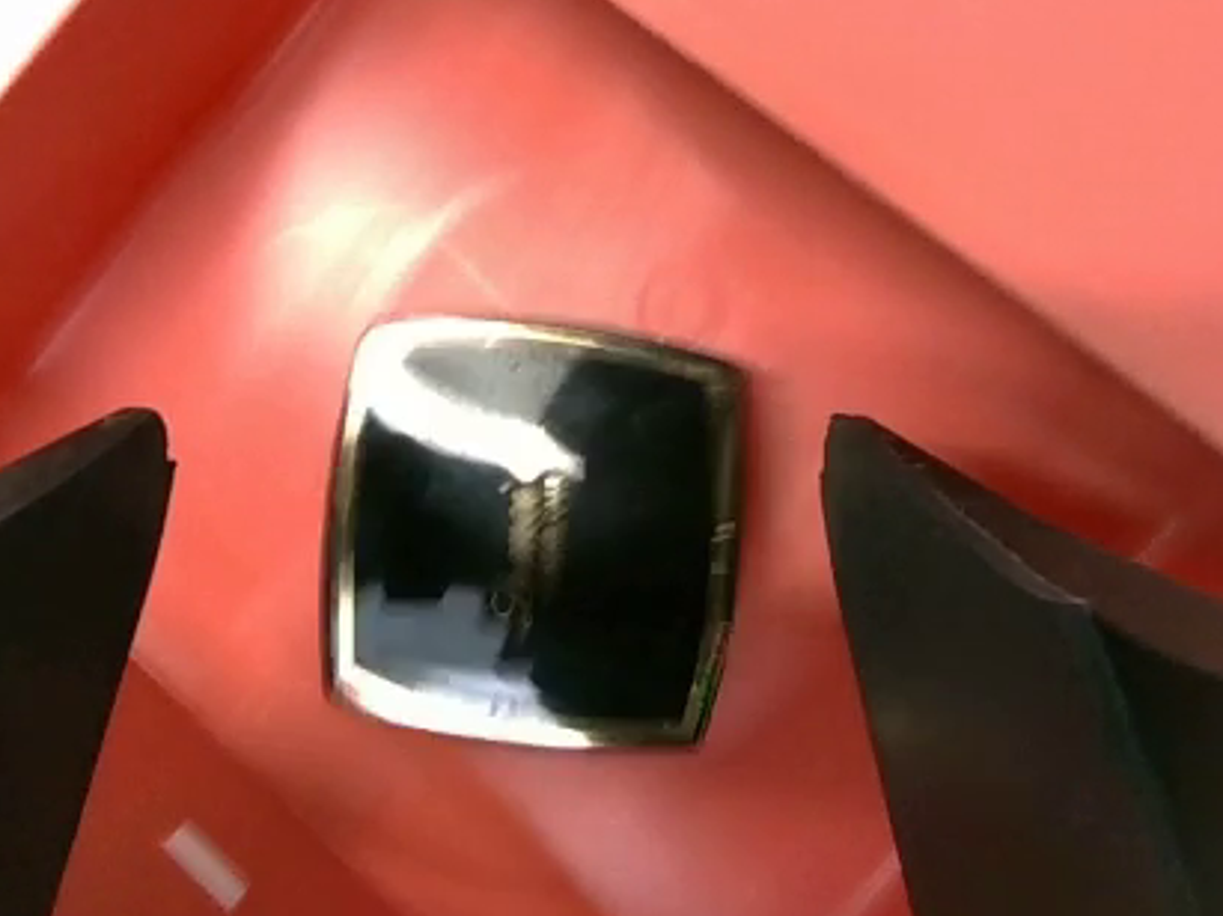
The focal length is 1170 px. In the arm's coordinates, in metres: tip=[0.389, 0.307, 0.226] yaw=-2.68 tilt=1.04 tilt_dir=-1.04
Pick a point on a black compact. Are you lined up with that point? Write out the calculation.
Black compact: pixel (540, 477)
Going straight down, the gripper lands at: (529, 451)
Offset right in the picture ≈ 0.001 m
Offset up in the picture ≈ -0.004 m
Picture right, in the arm's axes = (cos(yaw), sin(yaw)) = (cos(-2.68), sin(-2.68)) = (-0.895, -0.445)
Picture up, in the arm's axes = (-sin(yaw), cos(yaw)) = (0.445, -0.895)
Move = offset right × picture right + offset up × picture up = 0.001 × (-0.895, -0.445) + (-0.004) × (0.445, -0.895) = (-0.003, 0.003) m
Goal = tip + move = (0.389, 0.307) + (-0.003, 0.003) = (0.386, 0.310) m
Distance to move = √((-0.003)² + 0.003²) = 0.004 m
Lined up (within 0.02 m)? 0.004 < 0.02, so yes
